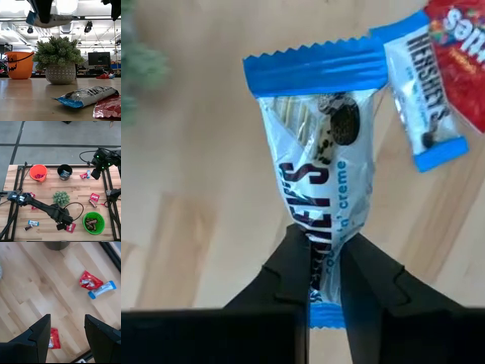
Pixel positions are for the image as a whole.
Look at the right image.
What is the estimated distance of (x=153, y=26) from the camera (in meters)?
0.200

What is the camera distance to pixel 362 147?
0.292ft

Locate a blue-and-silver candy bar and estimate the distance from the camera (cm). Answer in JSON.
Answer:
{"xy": [325, 162], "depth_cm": 8.8}

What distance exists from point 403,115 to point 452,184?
6.1cm

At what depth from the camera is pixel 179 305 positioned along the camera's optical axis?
25.3cm

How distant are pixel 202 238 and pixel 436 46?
0.202 metres

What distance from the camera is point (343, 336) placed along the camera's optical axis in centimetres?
25.8

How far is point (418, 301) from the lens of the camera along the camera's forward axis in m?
0.061

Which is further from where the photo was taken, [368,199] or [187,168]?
[187,168]

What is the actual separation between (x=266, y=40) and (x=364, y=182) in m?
0.146

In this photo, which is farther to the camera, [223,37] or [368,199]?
[223,37]

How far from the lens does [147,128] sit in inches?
8.52

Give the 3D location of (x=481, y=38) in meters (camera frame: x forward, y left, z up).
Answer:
(0.194, -0.105, 0.084)

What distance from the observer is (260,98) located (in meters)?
0.086

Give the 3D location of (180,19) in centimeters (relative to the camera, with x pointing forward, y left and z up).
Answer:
(19.9, 7.6, 10.0)

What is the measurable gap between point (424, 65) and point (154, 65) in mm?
147

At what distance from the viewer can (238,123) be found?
0.215 meters

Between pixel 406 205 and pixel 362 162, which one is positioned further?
pixel 406 205
